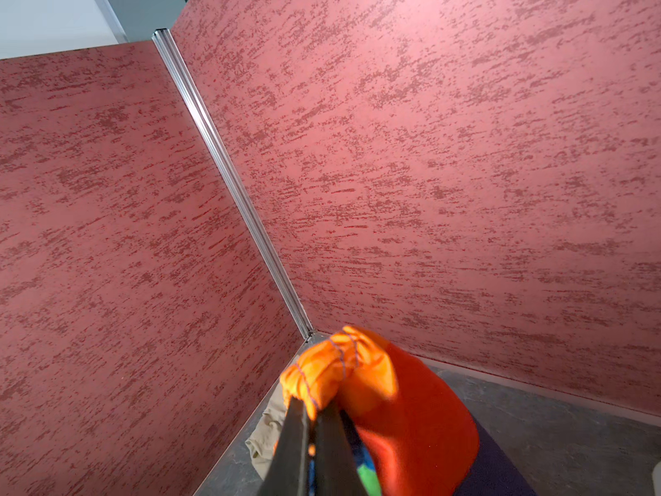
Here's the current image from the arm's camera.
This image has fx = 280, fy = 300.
1. From where this photo was taken, how far away is pixel 587,401? A rough figure will do.
About 0.57 meters.
2. From where this photo was taken, how far away is pixel 590,175? A rough figure will do.
About 0.40 meters.
3. From where this photo was taken, how far away is pixel 633,122? A rough figure will do.
About 0.35 meters.
